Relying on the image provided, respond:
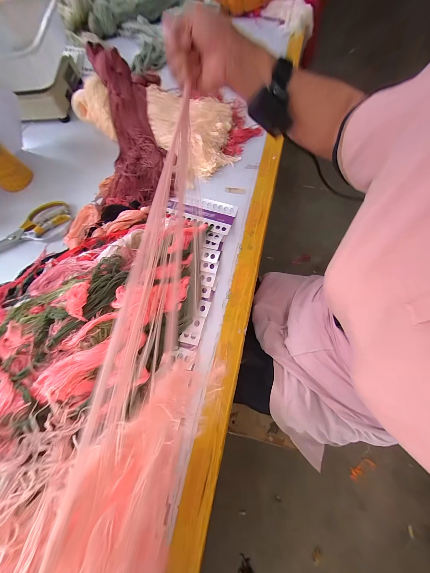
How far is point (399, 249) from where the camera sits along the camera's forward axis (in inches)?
7.03

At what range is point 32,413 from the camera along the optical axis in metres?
0.254

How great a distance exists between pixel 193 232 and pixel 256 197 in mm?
172

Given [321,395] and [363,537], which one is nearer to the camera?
[321,395]

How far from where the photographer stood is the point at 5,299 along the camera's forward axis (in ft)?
1.165

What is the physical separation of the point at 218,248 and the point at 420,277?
298 millimetres

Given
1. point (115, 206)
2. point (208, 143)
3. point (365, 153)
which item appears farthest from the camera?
point (208, 143)

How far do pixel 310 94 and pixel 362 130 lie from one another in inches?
4.47

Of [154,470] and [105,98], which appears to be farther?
[105,98]

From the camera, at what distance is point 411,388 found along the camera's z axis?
0.546 feet

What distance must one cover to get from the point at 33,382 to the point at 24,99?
0.730 meters

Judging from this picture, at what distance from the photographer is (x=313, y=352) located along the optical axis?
33.5 centimetres

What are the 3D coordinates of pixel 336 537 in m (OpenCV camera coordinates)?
(0.472, 0.975, 0.746)

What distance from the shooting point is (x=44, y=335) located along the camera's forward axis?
11.37 inches

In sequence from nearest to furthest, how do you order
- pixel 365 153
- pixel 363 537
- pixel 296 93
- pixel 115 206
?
pixel 365 153 → pixel 296 93 → pixel 115 206 → pixel 363 537

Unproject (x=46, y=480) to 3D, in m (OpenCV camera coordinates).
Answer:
(-0.204, 0.235, 0.233)

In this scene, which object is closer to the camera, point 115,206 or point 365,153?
point 365,153

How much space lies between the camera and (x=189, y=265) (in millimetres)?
384

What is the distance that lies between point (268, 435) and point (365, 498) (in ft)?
2.588

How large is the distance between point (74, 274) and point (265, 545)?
3.973 feet

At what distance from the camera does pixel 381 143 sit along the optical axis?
21.9 centimetres

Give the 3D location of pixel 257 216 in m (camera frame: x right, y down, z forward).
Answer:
(0.095, -0.155, 0.425)

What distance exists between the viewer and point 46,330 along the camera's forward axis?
29.2 cm
